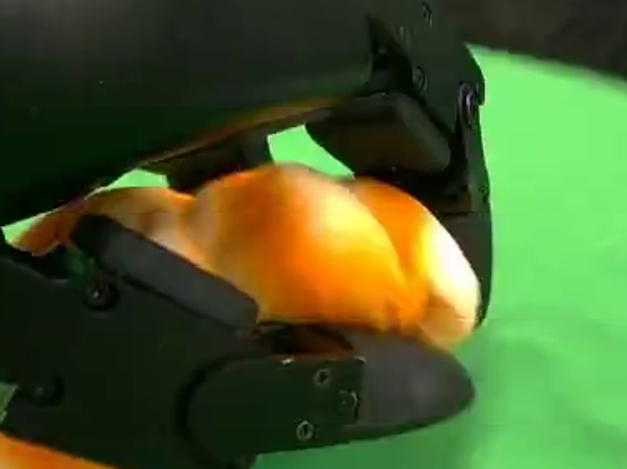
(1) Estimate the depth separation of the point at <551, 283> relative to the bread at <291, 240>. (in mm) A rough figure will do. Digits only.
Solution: 105
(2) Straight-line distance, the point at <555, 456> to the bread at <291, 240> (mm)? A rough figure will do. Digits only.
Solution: 87
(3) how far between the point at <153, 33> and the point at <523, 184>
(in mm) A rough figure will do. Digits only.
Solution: 248
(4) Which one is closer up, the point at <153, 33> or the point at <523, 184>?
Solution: point at <153, 33>
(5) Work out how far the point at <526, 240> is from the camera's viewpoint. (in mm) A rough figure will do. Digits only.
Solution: 242
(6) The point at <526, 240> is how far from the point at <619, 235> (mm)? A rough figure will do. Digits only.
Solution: 42
